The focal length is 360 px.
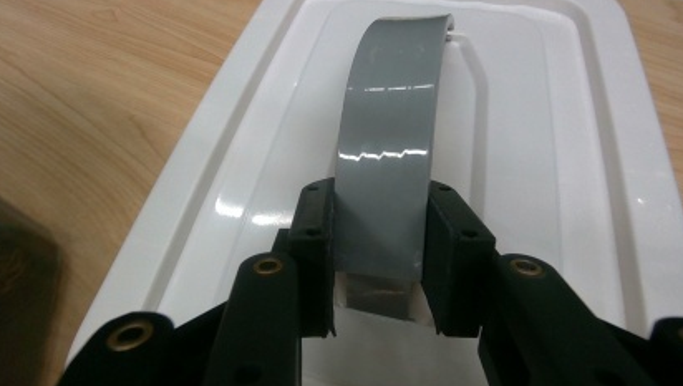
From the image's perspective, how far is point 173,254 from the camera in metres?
0.157

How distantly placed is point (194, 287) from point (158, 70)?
13.9 centimetres

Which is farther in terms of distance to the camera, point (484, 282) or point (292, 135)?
point (292, 135)

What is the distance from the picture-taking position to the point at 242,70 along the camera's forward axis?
0.205 meters

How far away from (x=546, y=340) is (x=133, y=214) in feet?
0.580

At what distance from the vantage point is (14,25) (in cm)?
23.5

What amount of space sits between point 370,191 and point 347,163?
0.45 inches

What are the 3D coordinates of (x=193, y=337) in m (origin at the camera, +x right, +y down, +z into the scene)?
(-0.027, 0.026, 0.064)

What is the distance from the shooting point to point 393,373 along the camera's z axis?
134mm

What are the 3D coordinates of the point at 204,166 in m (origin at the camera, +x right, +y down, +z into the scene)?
(-0.067, -0.013, 0.175)

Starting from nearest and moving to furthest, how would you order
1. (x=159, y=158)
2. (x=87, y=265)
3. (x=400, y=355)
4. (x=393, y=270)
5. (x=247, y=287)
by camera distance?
(x=247, y=287) → (x=393, y=270) → (x=400, y=355) → (x=87, y=265) → (x=159, y=158)

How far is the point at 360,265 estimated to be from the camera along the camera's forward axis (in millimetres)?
101

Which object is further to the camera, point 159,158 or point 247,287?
point 159,158

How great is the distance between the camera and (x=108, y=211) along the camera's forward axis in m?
0.173

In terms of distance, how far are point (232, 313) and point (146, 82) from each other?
20.0 centimetres

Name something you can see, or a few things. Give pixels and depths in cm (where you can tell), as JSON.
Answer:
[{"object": "lid", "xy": [561, 161]}, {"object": "grey strap", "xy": [390, 136], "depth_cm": 10.1}]

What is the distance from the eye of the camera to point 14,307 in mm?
152

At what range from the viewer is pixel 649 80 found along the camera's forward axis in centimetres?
20.6
